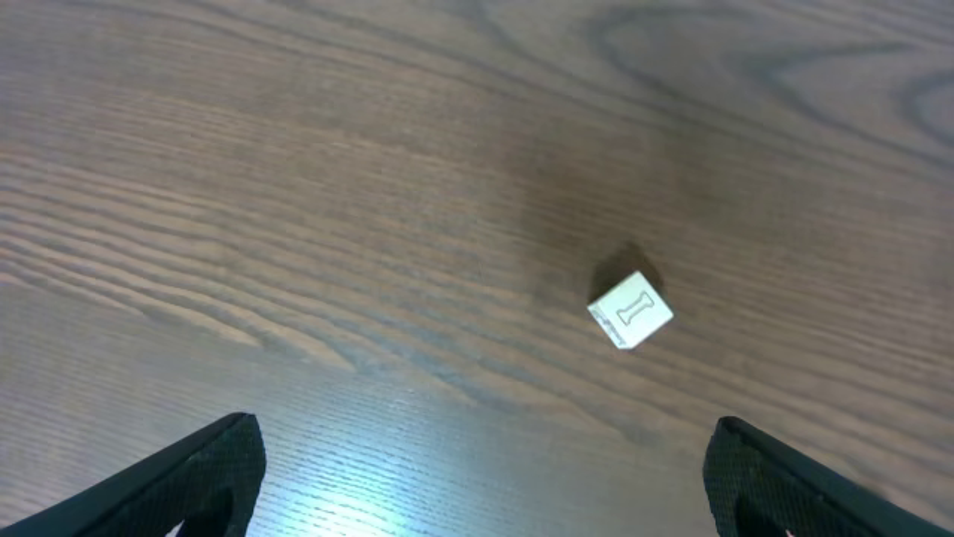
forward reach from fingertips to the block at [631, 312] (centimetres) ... 15
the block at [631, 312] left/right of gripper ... right
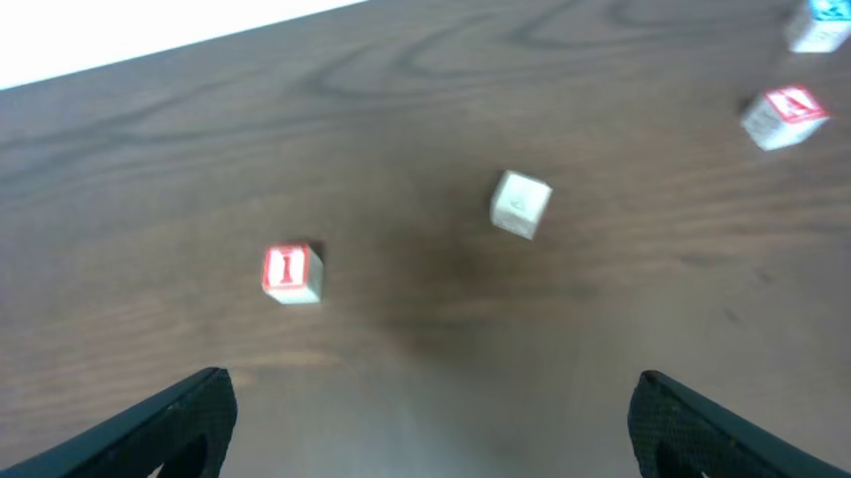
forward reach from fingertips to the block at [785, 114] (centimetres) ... 24
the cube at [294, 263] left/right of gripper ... left
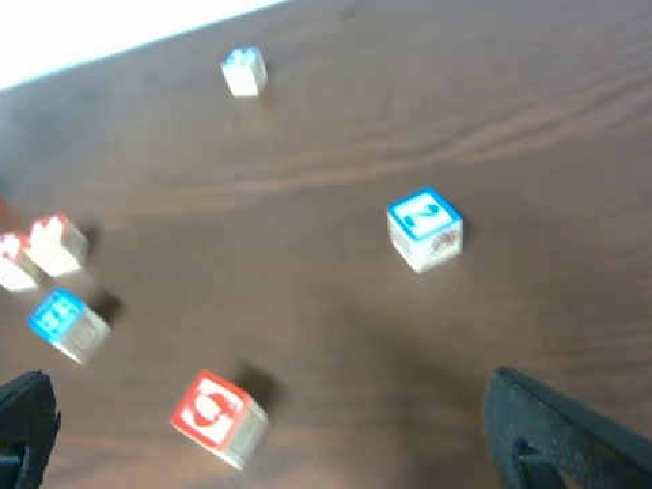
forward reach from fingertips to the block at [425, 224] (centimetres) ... 15
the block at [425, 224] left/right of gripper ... right
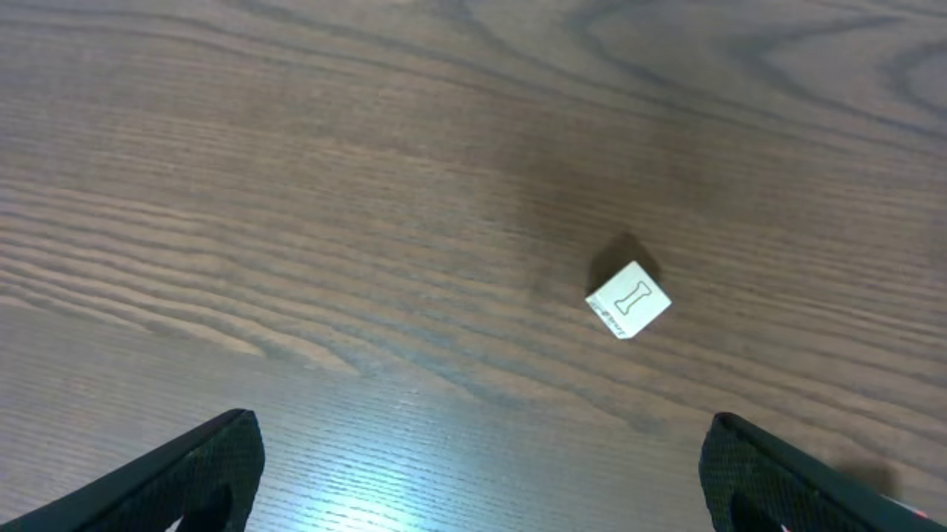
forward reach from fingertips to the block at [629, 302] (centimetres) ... 15
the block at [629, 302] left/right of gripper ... right
